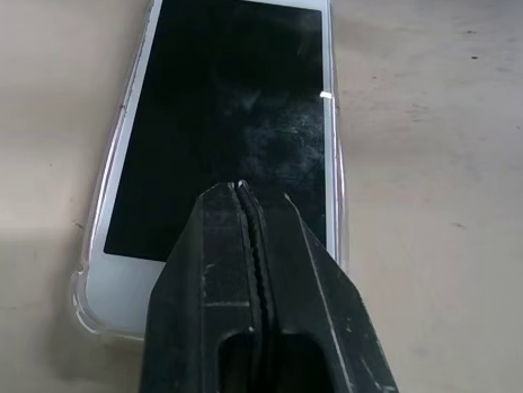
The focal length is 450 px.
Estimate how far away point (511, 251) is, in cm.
11.1
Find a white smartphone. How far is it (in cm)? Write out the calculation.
Pixel: (230, 99)
Opposite edges: (110, 143), (341, 175)
Apparent span = √((341 − 110)² + (175 − 143)²) = 233 px
True span ≈ 6.0 cm
Distance from the camera = focal length × true span / apparent span = 450 × 6.0 / 233 = 11.6 cm
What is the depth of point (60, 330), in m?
0.095
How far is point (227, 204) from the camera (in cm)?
8.6
